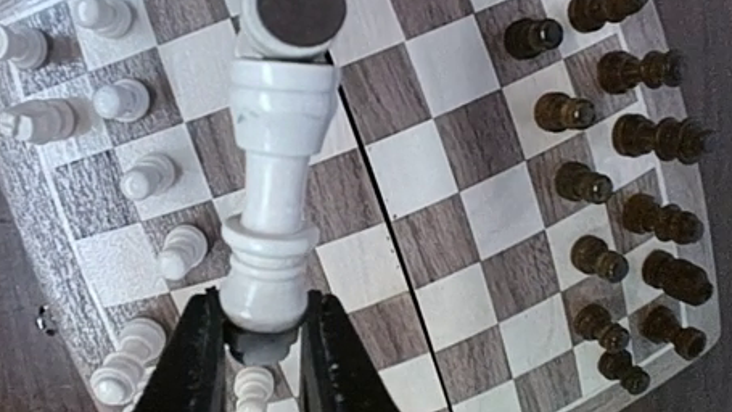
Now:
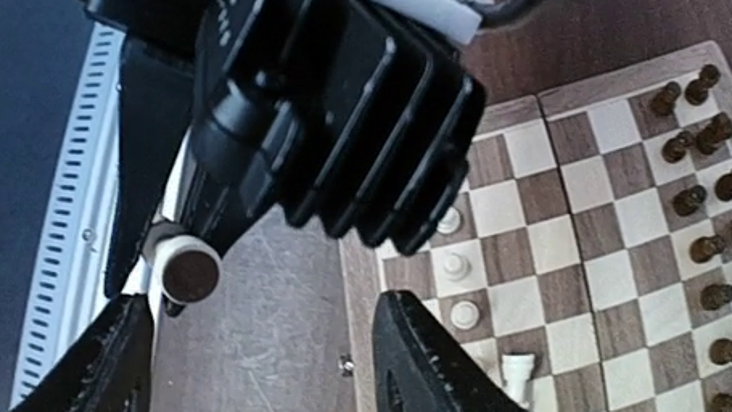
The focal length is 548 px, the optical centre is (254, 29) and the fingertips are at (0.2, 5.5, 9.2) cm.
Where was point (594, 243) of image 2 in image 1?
[377, 115]
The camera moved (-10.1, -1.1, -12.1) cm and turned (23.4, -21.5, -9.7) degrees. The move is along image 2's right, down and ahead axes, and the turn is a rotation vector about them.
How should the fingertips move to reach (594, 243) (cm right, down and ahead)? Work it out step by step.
Match in image 1: (377, 115)
Lens distortion: too large to triangulate
Estimated depth: about 25.9 cm
Right of the camera: about 19.8 cm
Down from the camera: about 12.5 cm
Offset = (right, down, depth) - fingertips = (19.8, 12.5, 25.9) - (0.2, 5.5, 9.2) = (19.6, 7.0, 16.7) cm
Would closing now pinch that exact spot? no
